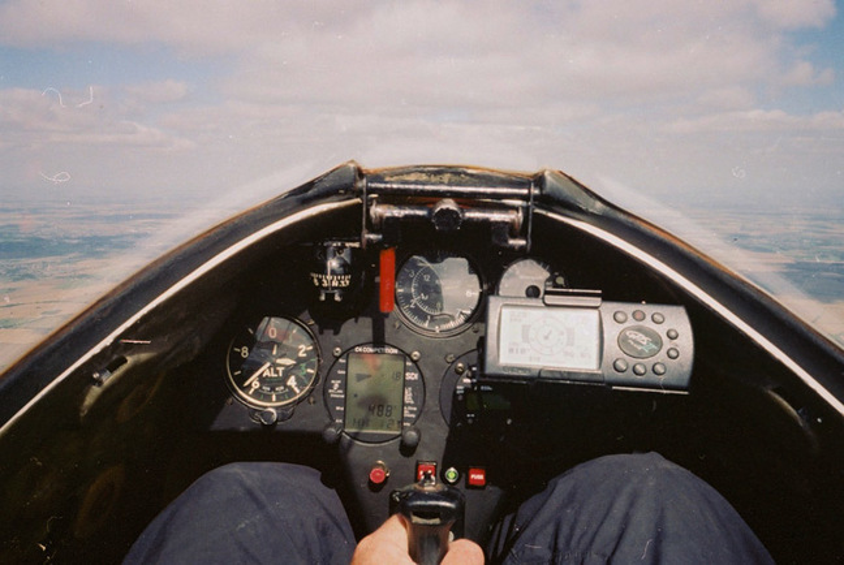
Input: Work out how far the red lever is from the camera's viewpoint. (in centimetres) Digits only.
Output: 66.2
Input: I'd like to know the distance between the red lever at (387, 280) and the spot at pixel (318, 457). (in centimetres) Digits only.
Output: 18.0
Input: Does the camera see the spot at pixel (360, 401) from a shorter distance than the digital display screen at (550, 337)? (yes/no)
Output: No
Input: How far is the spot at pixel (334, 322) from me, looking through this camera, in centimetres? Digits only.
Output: 72.1
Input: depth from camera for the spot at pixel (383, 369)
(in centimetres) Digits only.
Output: 72.1
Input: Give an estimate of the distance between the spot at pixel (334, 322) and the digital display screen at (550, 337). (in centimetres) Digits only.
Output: 20.4
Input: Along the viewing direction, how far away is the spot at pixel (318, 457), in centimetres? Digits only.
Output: 72.6
